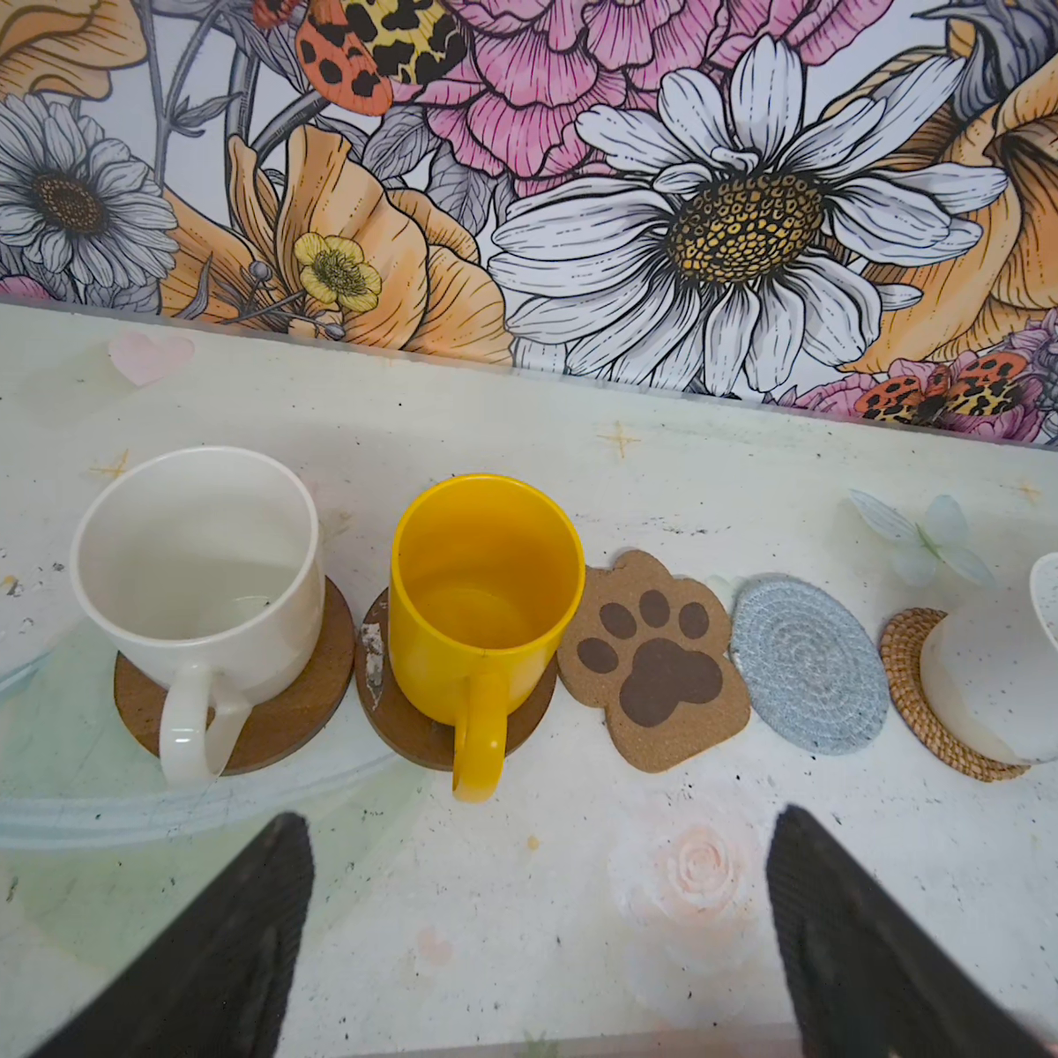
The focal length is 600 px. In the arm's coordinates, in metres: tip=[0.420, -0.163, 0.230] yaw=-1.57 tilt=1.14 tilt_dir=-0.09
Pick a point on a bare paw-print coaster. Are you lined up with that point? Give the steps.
Bare paw-print coaster: pixel (644, 666)
Where the gripper would land if lowered straight down: (436, 955)
Error right in the image ≈ 0.107 m
Error up in the image ≈ 0.130 m
Image right, in the arm's axes = (cos(yaw), sin(yaw)) = (cos(-1.57), sin(-1.57)) = (0.001, -1.000)
Image up, in the arm's axes = (-sin(yaw), cos(yaw)) = (1.000, 0.001)
Move = error right × image right + error up × image up = 0.107 × (0.001, -1.000) + 0.130 × (1.000, 0.001) = (0.130, -0.107) m
New position = tip + move = (0.420, -0.163) + (0.130, -0.107) = (0.550, -0.270) m
Length of the move = √(0.130² + (-0.107)²) = 0.168 m
Lined up (within 0.02 m)? 0.168 ≥ 0.02, so no
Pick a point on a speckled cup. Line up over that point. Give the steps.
Speckled cup: pixel (1055, 666)
Where the gripper would land if lowered straight down: (436, 955)
Error right in the image ≈ 0.288 m
Error up in the image ≈ 0.106 m
Image right, in the arm's axes = (cos(yaw), sin(yaw)) = (cos(-1.57), sin(-1.57)) = (0.001, -1.000)
Image up, in the arm's axes = (-sin(yaw), cos(yaw)) = (1.000, 0.001)
Move = error right × image right + error up × image up = 0.288 × (0.001, -1.000) + 0.106 × (1.000, 0.001) = (0.106, -0.288) m
New position = tip + move = (0.420, -0.163) + (0.106, -0.288) = (0.526, -0.451) m
Length of the move = √(0.106² + (-0.288)²) = 0.307 m
Lined up to begin with (within 0.02 m)? 0.307 ≥ 0.02, so no
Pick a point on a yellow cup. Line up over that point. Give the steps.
Yellow cup: pixel (486, 560)
Where the gripper would land if lowered straight down: (436, 955)
Error right in the image ≈ 0.005 m
Error up in the image ≈ 0.156 m
Image right, in the arm's axes = (cos(yaw), sin(yaw)) = (cos(-1.57), sin(-1.57)) = (0.001, -1.000)
Image up, in the arm's axes = (-sin(yaw), cos(yaw)) = (1.000, 0.001)
Move = error right × image right + error up × image up = 0.005 × (0.001, -1.000) + 0.156 × (1.000, 0.001) = (0.156, -0.005) m
New position = tip + move = (0.420, -0.163) + (0.156, -0.005) = (0.576, -0.168) m
Length of the move = √(0.156² + (-0.005)²) = 0.156 m
Lined up to begin with (within 0.02 m)? 0.156 ≥ 0.02, so no
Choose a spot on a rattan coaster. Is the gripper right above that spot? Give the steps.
Rattan coaster: pixel (909, 626)
Where the gripper would land if lowered straight down: (436, 955)
Error right in the image ≈ 0.303 m
Error up in the image ≈ 0.174 m
Image right, in the arm's axes = (cos(yaw), sin(yaw)) = (cos(-1.57), sin(-1.57)) = (0.001, -1.000)
Image up, in the arm's axes = (-sin(yaw), cos(yaw)) = (1.000, 0.001)
Move = error right × image right + error up × image up = 0.303 × (0.001, -1.000) + 0.174 × (1.000, 0.001) = (0.174, -0.303) m
New position = tip + move = (0.420, -0.163) + (0.174, -0.303) = (0.594, -0.466) m
Length of the move = √(0.174² + (-0.303)²) = 0.349 m
Lined up (within 0.02 m)? 0.349 ≥ 0.02, so no
